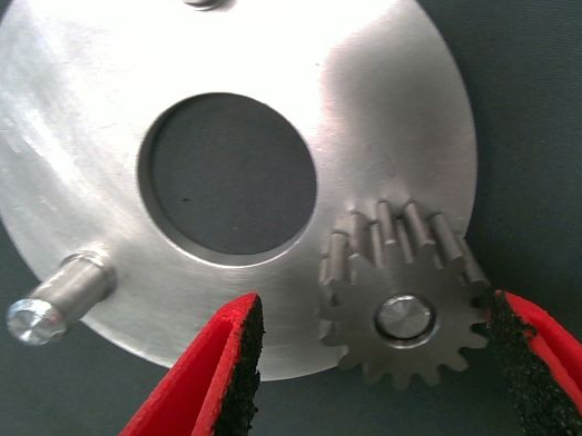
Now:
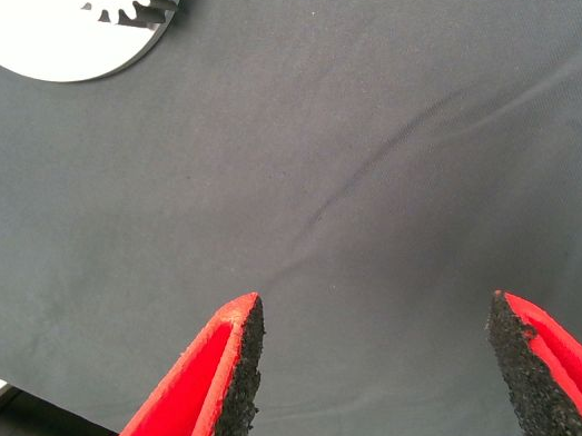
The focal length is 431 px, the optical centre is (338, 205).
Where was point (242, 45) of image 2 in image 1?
hidden
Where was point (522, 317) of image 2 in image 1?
on the gripper
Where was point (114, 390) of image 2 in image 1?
out of view
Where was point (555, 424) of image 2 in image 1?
on the gripper
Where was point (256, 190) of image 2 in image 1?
out of view
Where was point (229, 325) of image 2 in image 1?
on the gripper
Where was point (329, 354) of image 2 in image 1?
out of view
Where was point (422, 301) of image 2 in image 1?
out of view
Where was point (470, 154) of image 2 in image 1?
out of view
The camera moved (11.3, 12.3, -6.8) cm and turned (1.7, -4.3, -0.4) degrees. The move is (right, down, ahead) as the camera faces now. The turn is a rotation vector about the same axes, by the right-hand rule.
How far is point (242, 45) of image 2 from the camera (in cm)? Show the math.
Same point in image 1: hidden, so can't triangulate
Estimated depth ≈ 20.2 cm
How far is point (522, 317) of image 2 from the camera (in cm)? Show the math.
Same point in image 1: it moves with the camera, so can't triangulate
Estimated depth ≈ 8.2 cm
